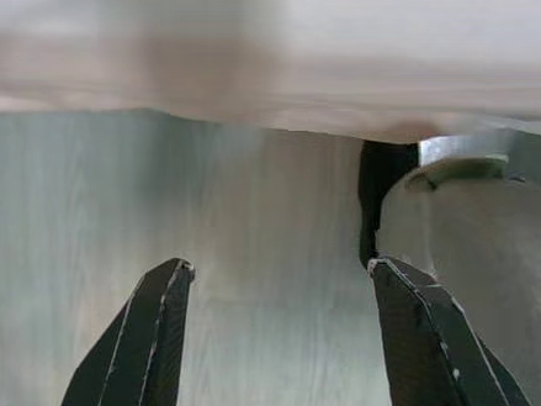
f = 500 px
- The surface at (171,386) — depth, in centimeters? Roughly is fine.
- Looks like 9 cm.
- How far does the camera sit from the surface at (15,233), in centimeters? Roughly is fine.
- Around 66 cm.
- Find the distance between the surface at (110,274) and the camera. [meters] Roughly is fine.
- Somewhere near 0.65 m.
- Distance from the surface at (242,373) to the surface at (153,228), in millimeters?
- About 236 mm apart.
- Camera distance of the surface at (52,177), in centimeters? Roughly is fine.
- It's about 63 cm away.
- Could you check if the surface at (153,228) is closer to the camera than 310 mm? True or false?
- False
